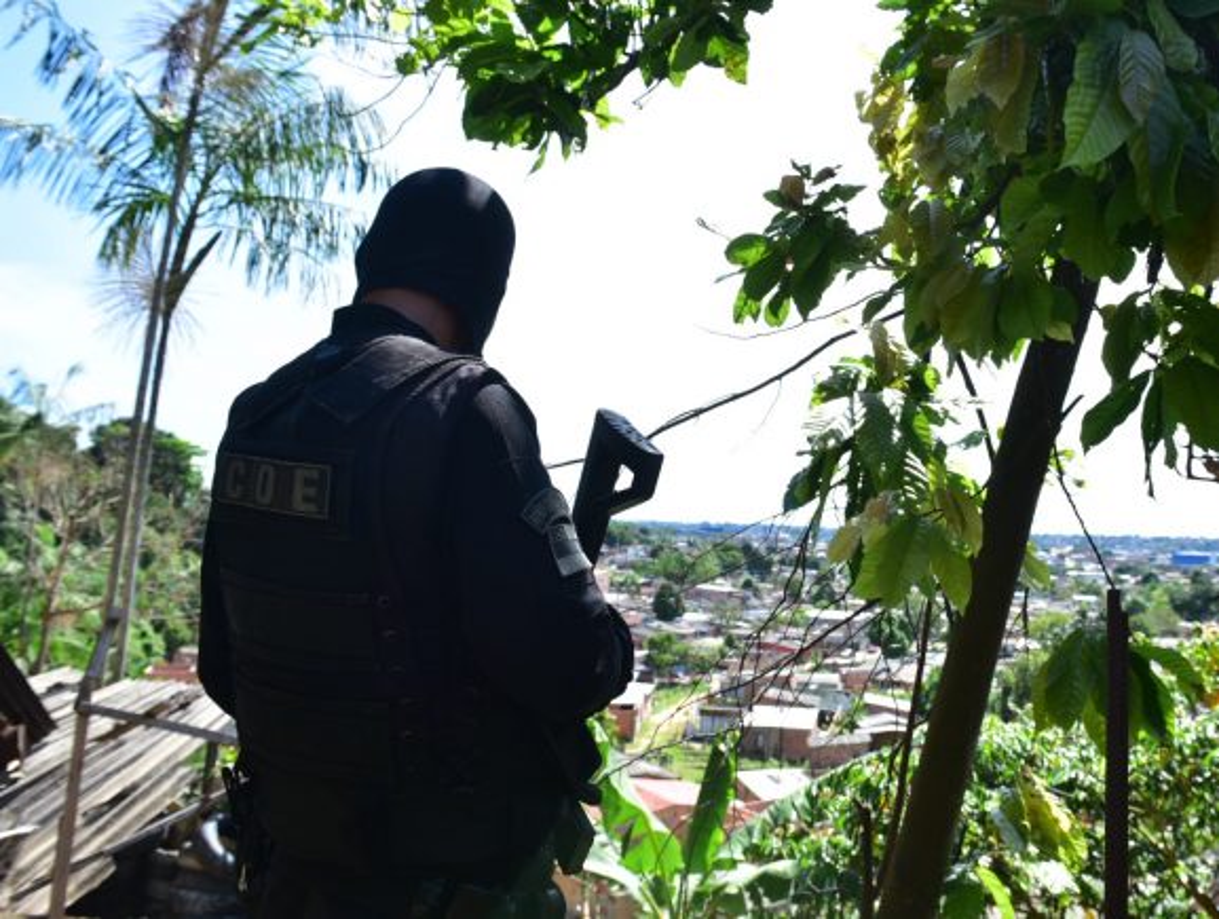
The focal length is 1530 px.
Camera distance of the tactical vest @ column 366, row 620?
1.80 m.
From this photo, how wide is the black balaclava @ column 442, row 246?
Around 0.20 m across.
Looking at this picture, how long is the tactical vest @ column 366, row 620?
I'd guess 0.63 m.
